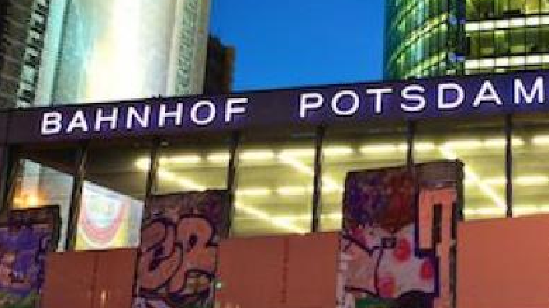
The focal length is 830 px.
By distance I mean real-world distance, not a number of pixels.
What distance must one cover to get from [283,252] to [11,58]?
77.4 metres

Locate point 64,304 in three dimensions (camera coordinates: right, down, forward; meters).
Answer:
(-2.93, 2.14, 12.37)

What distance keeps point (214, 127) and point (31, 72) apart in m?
67.1

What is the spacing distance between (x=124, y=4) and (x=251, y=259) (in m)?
57.8

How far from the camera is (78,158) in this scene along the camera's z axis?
17.2m

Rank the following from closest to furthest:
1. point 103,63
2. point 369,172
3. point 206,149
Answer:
point 369,172, point 206,149, point 103,63

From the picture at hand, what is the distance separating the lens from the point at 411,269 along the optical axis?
9029mm

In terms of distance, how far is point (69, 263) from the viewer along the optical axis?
12539 mm

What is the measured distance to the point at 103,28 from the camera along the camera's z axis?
214ft

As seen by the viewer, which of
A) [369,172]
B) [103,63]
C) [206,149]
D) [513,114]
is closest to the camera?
[369,172]

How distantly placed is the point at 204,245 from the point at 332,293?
6.78 ft

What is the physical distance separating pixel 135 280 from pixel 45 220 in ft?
7.74

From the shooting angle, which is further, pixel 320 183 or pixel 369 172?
pixel 320 183

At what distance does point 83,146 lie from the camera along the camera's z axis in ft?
55.9

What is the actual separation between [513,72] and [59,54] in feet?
178

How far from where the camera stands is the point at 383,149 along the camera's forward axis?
15.3 metres

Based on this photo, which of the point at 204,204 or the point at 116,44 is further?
the point at 116,44

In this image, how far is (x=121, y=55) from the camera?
64.0 m

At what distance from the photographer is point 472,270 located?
8624mm

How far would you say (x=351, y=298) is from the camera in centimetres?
940

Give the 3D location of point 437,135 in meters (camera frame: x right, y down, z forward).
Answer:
(2.90, -0.33, 14.53)

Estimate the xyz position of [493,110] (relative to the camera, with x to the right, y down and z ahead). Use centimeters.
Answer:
(363, -73, 1339)

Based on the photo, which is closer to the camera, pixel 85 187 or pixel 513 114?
pixel 513 114
